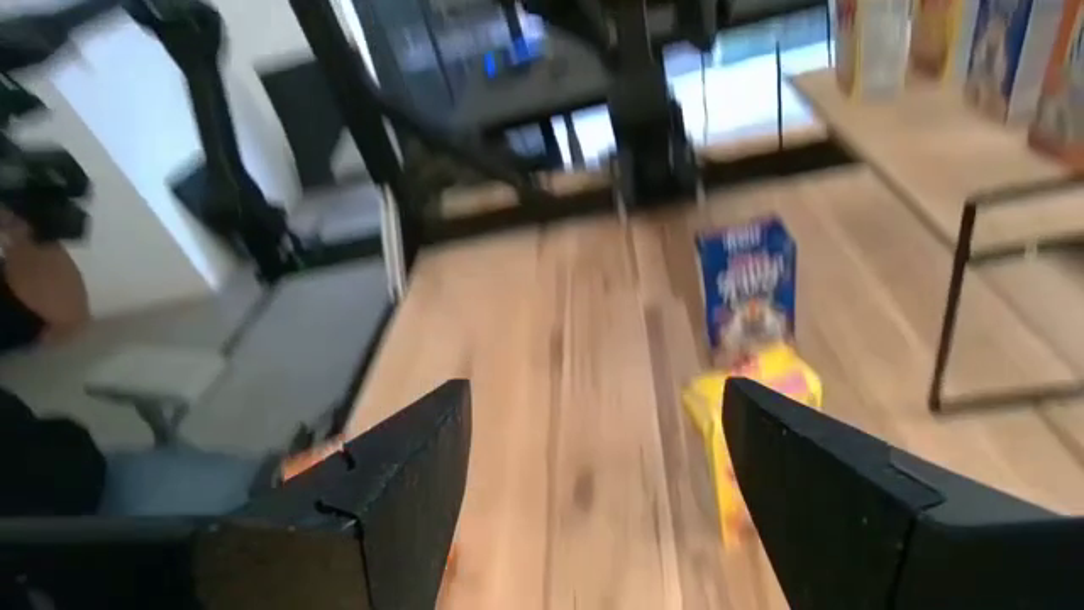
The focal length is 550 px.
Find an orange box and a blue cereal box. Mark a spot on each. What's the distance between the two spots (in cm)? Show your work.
Orange box: at (1056, 136), depth ≈ 36.8 cm
Blue cereal box: at (747, 253), depth ≈ 43.1 cm
Offset in the image plane ≈ 20.1 cm
Depth offset = 43.1 - 36.8 = 6.3 cm
Distance = √(offset in the image plane² + depth offset²) = √(20.1² + 6.3²) = 21.1 cm
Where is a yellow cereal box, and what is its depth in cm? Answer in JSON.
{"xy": [939, 51], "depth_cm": 50.9}
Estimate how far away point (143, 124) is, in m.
2.73
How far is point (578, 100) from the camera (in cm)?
105.7
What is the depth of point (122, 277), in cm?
291.2
